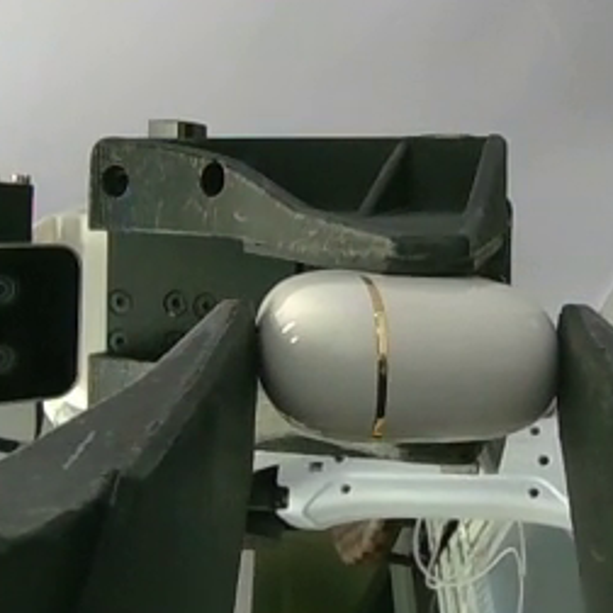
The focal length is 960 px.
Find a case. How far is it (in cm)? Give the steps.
Position in the image: (407, 353)
Edges: (406, 278), (406, 441)
Apparent span = 441 - 278 = 163 px
True span ≈ 2.3 cm
Distance from the camera = focal length × true span / apparent span = 960 × 2.3 / 163 = 13.5 cm
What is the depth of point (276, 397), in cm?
13.3
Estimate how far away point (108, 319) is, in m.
0.241
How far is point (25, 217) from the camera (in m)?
0.260
